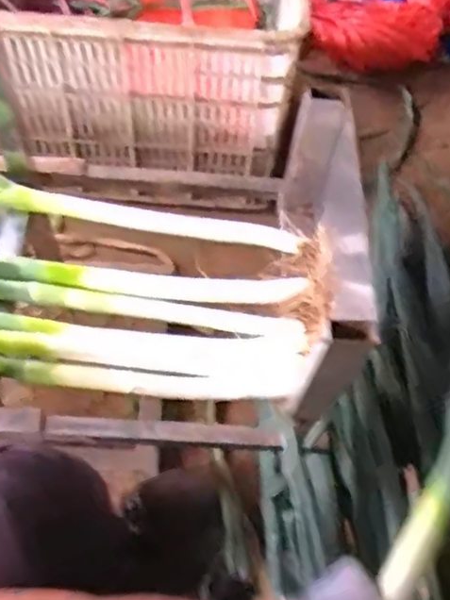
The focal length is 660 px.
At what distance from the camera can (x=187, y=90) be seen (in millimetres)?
846

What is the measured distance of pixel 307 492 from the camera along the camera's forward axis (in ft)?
1.994

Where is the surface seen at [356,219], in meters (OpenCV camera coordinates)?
(0.146, -0.088, 0.740)

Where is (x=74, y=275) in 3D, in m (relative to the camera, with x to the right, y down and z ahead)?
(-0.159, -0.025, 0.691)

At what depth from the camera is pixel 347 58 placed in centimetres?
115.8

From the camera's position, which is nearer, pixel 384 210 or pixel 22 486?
pixel 22 486

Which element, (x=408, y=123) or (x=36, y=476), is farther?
(x=408, y=123)

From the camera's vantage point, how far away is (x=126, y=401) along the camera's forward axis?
81.2cm

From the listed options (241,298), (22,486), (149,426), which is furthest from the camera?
(241,298)

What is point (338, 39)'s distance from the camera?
3.787ft

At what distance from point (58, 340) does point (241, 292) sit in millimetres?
196

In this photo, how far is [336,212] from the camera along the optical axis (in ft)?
2.374

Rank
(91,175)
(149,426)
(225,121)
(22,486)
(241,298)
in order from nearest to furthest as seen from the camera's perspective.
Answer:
1. (22,486)
2. (149,426)
3. (241,298)
4. (91,175)
5. (225,121)

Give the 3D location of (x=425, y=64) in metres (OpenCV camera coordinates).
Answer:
(0.340, -0.398, 1.147)

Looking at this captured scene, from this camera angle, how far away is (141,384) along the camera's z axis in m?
0.636

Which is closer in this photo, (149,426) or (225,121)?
(149,426)

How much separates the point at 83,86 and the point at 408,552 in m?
0.664

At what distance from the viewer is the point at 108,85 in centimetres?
84.4

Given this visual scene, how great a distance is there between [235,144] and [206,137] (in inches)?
1.67

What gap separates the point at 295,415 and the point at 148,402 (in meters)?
0.233

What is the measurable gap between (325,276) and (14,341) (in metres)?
0.317

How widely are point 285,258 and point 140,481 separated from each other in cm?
31.5

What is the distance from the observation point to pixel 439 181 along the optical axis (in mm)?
1072
